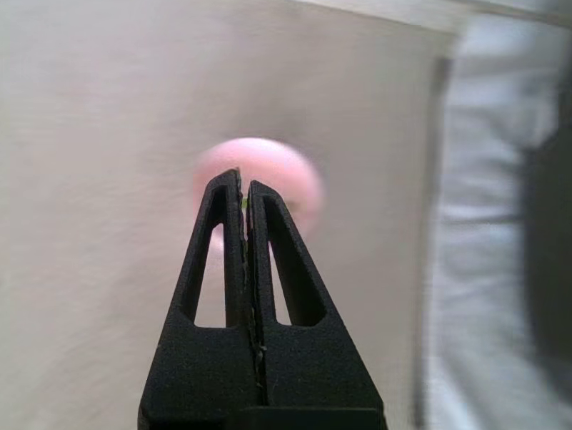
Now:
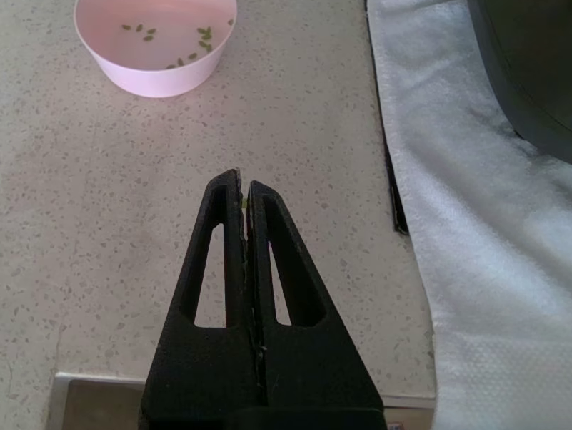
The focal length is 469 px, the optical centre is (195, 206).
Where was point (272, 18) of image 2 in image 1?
[349, 198]
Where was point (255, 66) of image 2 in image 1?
[326, 241]
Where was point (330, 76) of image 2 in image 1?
[388, 264]
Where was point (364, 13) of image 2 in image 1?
[430, 209]
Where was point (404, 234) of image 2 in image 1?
[424, 429]
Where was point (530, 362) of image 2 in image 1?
out of view
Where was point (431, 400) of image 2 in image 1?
out of view
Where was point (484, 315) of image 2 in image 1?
out of view
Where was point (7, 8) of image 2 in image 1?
[134, 144]
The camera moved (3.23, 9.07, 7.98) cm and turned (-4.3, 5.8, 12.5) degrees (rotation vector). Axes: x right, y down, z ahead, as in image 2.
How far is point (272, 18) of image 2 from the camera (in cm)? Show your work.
Match in image 1: (349, 198)
Lens distortion: small
Corrected for the turn = (349, 198) rotated by (4.3, -5.8, -12.5) degrees = (290, 136)
Disparity in y = 136 - 18 = 118 px
Pixels from centre = 136 - 206 = -70 px
Depth = (focal length · move down - pixels from centre · move ahead) / disparity = (469 · 9.07 - (-70) · 7.98) / 118 = (4253.83 - (-558.6)) / 118 = 4812.43 / 118 = 40.8 cm
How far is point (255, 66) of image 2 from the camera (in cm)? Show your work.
Match in image 1: (326, 241)
Lens distortion: small
Corrected for the turn = (326, 241) rotated by (4.3, -5.8, -12.5) degrees = (277, 182)
Disparity in y = 182 - 66 = 116 px
Pixels from centre = 182 - 206 = -24 px
Depth = (focal length · move down - pixels from centre · move ahead) / disparity = (469 · 9.07 - (-24) · 7.98) / 116 = (4253.83 - (-191.52)) / 116 = 4445.35 / 116 = 38.3 cm
